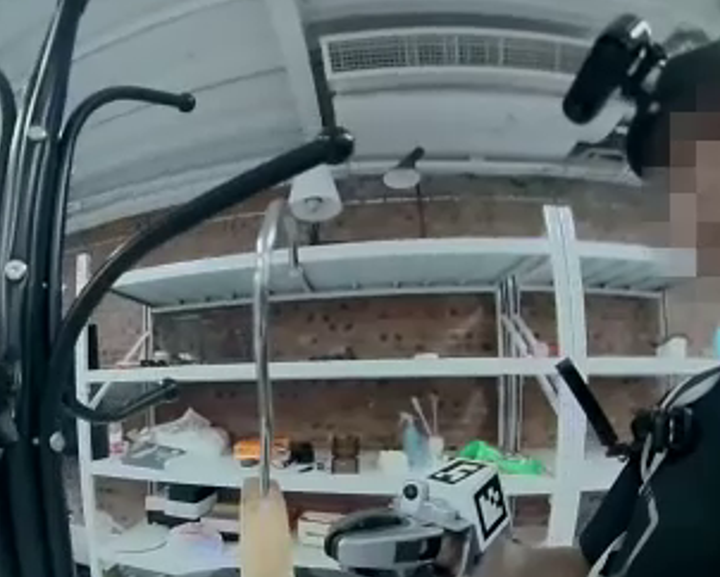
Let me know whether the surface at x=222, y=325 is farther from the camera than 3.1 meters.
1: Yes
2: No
2
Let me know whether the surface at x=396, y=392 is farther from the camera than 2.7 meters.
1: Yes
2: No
2
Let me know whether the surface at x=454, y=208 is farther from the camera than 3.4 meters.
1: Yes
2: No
2
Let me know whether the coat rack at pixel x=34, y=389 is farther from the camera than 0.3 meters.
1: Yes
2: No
2
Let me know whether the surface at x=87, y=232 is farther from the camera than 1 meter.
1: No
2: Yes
2
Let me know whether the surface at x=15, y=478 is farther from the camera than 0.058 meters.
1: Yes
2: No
1
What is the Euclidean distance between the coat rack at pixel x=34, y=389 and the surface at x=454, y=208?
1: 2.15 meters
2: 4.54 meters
1
